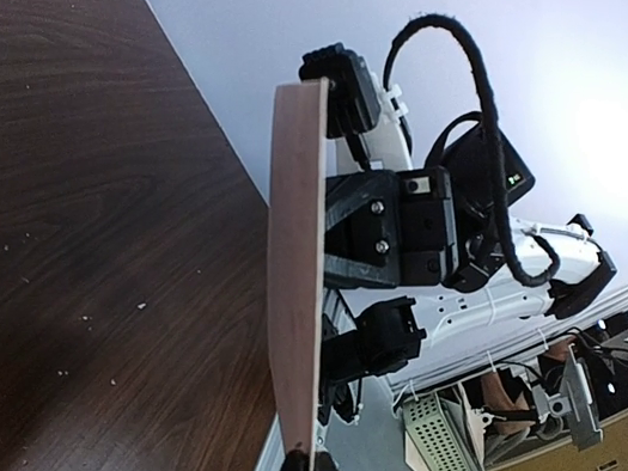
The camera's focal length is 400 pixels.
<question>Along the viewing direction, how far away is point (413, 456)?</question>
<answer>I'd estimate 70.7 cm.</answer>
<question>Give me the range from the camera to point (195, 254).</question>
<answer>It's 41.5 cm away.</answer>
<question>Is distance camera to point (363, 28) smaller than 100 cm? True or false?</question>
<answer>true</answer>
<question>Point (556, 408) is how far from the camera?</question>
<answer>Estimated at 73.5 cm.</answer>
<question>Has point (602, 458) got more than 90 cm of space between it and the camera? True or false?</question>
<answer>true</answer>
